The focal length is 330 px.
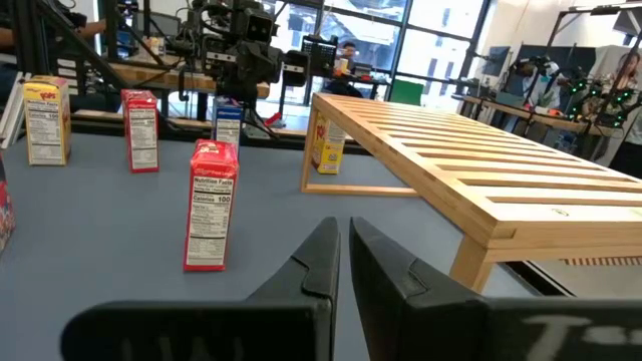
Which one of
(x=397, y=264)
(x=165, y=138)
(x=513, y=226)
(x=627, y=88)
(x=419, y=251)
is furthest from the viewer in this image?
(x=627, y=88)

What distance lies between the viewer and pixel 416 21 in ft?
12.957

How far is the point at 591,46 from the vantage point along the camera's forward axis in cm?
326.0

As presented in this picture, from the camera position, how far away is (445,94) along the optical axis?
4.313 meters

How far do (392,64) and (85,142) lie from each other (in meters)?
4.035

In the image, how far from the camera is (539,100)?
129.67 inches

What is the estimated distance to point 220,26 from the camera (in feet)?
1.721

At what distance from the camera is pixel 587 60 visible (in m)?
3.234

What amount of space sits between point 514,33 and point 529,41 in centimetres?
21.4

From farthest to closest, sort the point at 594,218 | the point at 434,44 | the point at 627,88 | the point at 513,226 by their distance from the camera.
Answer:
the point at 434,44, the point at 627,88, the point at 594,218, the point at 513,226

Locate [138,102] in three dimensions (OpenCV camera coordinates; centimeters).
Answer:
(-25.3, -10.6, 45.3)

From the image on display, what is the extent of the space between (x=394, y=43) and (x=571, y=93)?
6.383ft

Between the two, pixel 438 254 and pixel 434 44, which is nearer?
pixel 438 254

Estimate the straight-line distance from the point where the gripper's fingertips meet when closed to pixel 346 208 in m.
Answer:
0.385

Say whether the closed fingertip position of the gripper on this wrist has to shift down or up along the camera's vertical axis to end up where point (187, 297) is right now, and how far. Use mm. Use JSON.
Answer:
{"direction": "down", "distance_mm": 85}

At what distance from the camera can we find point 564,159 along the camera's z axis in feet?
1.063

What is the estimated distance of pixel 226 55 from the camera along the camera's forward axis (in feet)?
1.714

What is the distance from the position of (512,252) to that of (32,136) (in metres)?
0.588

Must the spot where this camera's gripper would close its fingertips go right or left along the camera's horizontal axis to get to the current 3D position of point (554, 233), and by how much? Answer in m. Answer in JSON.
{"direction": "right", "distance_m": 0.121}

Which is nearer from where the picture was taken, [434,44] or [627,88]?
[627,88]

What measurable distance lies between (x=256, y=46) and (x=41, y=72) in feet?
1.375

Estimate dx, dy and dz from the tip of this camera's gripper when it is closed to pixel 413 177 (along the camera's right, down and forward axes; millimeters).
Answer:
(58, -19, 128)

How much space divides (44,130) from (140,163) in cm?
14.2

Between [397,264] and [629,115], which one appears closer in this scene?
[397,264]

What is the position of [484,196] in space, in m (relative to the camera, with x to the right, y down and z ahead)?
(0.098, 0.011, 0.193)

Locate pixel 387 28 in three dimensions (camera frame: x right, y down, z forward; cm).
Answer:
(82.7, -181.4, 392.2)

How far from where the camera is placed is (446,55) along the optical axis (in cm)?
415.9
